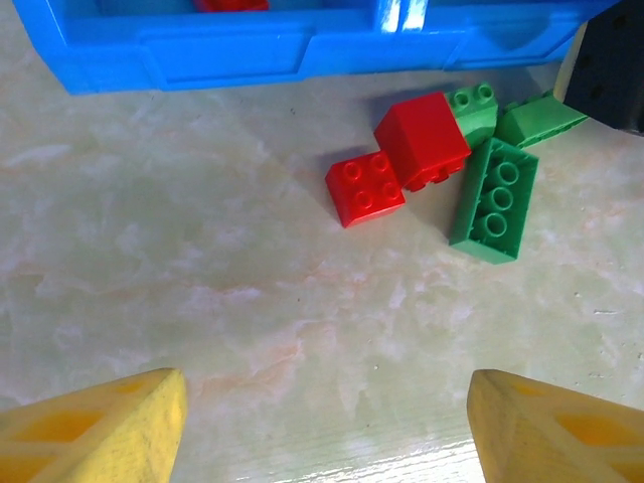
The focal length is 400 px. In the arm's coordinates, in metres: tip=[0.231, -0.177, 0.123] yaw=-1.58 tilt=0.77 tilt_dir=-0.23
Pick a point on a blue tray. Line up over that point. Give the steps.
Blue tray: at (102, 45)
Spot straight below the gripper: (281, 350)
Error right in the image ≈ -0.083 m
Error up in the image ≈ 0.120 m
Image right, in the arm's axes = (cos(yaw), sin(yaw)) = (cos(-1.58), sin(-1.58)) = (-0.009, -1.000)
Image up, in the arm's axes = (-sin(yaw), cos(yaw)) = (1.000, -0.009)
Move = error right · image right + error up · image up = -0.083 · (-0.009, -1.000) + 0.120 · (1.000, -0.009) = (0.121, 0.082) m
Target = tip + move = (0.231, -0.177) + (0.121, 0.082) = (0.352, -0.095) m
Distance to move = √(0.121² + 0.082²) = 0.146 m
Already lined up (within 0.02 m)? 0.146 ≥ 0.02, so no
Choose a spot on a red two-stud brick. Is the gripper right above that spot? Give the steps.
Red two-stud brick: at (363, 185)
Spot straight below the gripper: (281, 350)
Error right in the image ≈ 0.037 m
Error up in the image ≈ 0.083 m
Image right, in the arm's axes = (cos(yaw), sin(yaw)) = (cos(-1.58), sin(-1.58)) = (-0.009, -1.000)
Image up, in the arm's axes = (-sin(yaw), cos(yaw)) = (1.000, -0.009)
Move = error right · image right + error up · image up = 0.037 · (-0.009, -1.000) + 0.083 · (1.000, -0.009) = (0.083, -0.038) m
Target = tip + move = (0.231, -0.177) + (0.083, -0.038) = (0.314, -0.215) m
Distance to move = √(0.083² + (-0.038)²) = 0.091 m
Lined up (within 0.02 m)? 0.091 ≥ 0.02, so no
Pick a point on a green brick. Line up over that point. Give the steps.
Green brick: at (475, 106)
Spot straight below the gripper: (281, 350)
Error right in the image ≈ 0.099 m
Error up in the image ≈ 0.132 m
Image right, in the arm's axes = (cos(yaw), sin(yaw)) = (cos(-1.58), sin(-1.58)) = (-0.009, -1.000)
Image up, in the arm's axes = (-sin(yaw), cos(yaw)) = (1.000, -0.009)
Move = error right · image right + error up · image up = 0.099 · (-0.009, -1.000) + 0.132 · (1.000, -0.009) = (0.131, -0.100) m
Target = tip + move = (0.231, -0.177) + (0.131, -0.100) = (0.362, -0.277) m
Distance to move = √(0.131² + (-0.100)²) = 0.165 m
Already lined up (within 0.02 m)? 0.165 ≥ 0.02, so no
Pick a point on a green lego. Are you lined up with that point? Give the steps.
Green lego: at (499, 171)
Spot straight below the gripper: (281, 350)
Error right in the image ≈ 0.115 m
Error up in the image ≈ 0.098 m
Image right, in the arm's axes = (cos(yaw), sin(yaw)) = (cos(-1.58), sin(-1.58)) = (-0.009, -1.000)
Image up, in the arm's axes = (-sin(yaw), cos(yaw)) = (1.000, -0.009)
Move = error right · image right + error up · image up = 0.115 · (-0.009, -1.000) + 0.098 · (1.000, -0.009) = (0.097, -0.116) m
Target = tip + move = (0.231, -0.177) + (0.097, -0.116) = (0.328, -0.293) m
Distance to move = √(0.097² + (-0.116)²) = 0.151 m
Lined up (within 0.02 m)? 0.151 ≥ 0.02, so no
